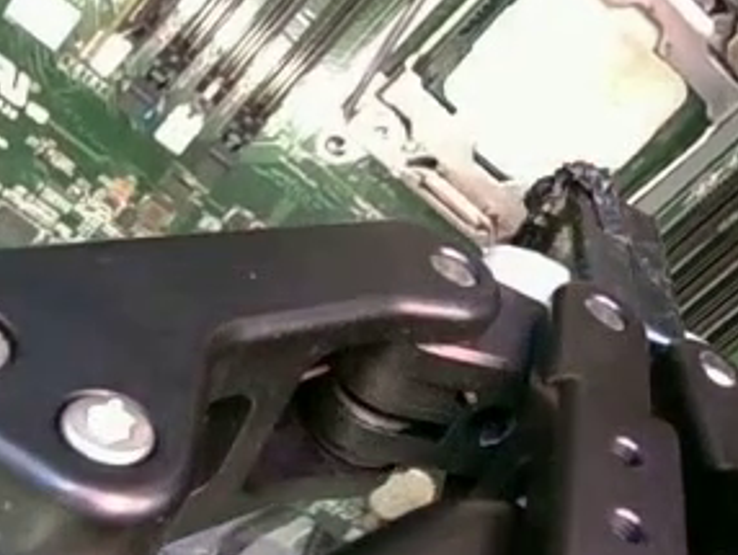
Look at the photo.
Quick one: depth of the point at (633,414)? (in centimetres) The camera is 10.1 cm from the point at (633,414).
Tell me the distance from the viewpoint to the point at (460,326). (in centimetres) It's about 11.2 cm away.
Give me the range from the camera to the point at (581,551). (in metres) The depth is 0.078 m.
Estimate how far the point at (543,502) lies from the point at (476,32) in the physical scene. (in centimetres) About 15.7 cm.
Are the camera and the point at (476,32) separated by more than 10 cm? yes
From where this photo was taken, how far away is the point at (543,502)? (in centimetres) Around 8.6 cm.
